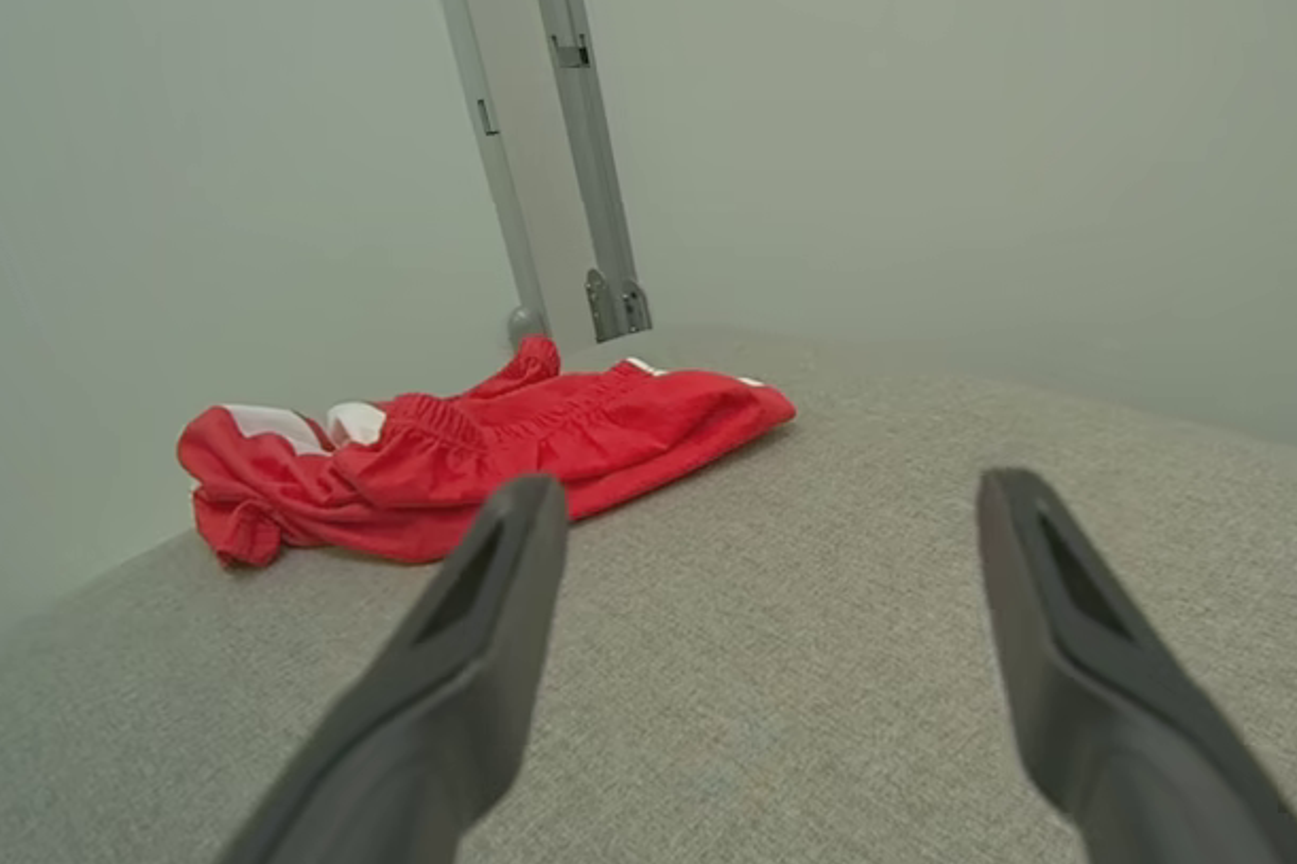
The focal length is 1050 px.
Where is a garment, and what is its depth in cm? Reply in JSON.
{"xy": [459, 461], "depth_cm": 42.5}
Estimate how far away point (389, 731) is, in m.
0.08
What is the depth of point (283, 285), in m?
0.85
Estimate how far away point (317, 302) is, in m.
0.87
